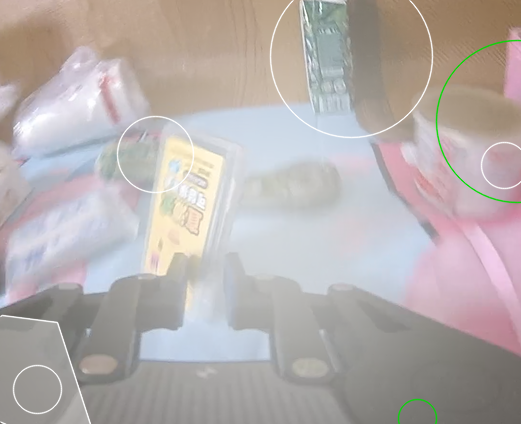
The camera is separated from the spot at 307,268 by 19.2 cm.
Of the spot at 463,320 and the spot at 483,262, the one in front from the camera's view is the spot at 463,320.
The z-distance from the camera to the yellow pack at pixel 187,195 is 14.3 cm.
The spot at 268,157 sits 29.3 cm from the camera.
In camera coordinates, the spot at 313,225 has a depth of 21.7 cm.
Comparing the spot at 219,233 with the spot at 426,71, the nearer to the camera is the spot at 219,233.
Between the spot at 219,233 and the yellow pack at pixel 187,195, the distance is 2.1 cm.
